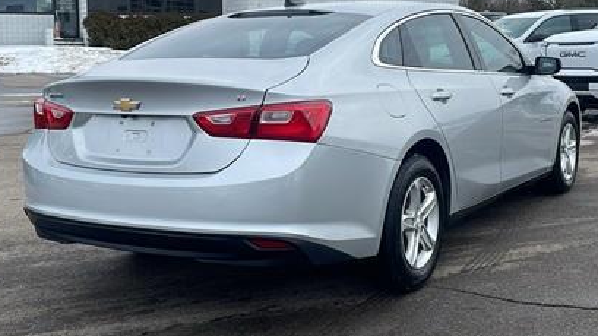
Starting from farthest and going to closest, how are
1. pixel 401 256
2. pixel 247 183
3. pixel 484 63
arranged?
1. pixel 484 63
2. pixel 401 256
3. pixel 247 183

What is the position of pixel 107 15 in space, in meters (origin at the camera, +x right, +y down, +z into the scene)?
(-7.45, -5.95, 31.43)

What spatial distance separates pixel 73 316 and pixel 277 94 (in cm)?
163

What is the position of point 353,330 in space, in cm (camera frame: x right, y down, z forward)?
(27, 80, 395)

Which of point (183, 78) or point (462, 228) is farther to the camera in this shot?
point (462, 228)

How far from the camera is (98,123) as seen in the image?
13.1ft

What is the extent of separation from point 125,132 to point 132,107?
0.43 feet

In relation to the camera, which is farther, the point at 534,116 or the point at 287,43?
the point at 534,116

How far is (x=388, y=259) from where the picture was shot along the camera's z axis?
415 centimetres

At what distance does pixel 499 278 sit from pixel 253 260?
1734mm

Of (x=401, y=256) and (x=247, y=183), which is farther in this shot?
(x=401, y=256)

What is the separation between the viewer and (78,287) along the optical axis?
184 inches

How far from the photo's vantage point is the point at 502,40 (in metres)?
5.91

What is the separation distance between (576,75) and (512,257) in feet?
22.3

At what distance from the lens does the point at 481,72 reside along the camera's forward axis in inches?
208

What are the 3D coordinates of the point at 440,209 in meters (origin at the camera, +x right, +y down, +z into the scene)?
(0.81, 0.24, 4.59)

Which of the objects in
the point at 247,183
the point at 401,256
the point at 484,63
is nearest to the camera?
the point at 247,183

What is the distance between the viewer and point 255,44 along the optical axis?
4.44 m

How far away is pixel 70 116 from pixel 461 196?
7.58ft

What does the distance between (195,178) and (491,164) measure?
92.2 inches

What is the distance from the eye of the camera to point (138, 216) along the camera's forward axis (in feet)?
12.3

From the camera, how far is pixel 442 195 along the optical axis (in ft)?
15.1

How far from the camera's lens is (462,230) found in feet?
18.8
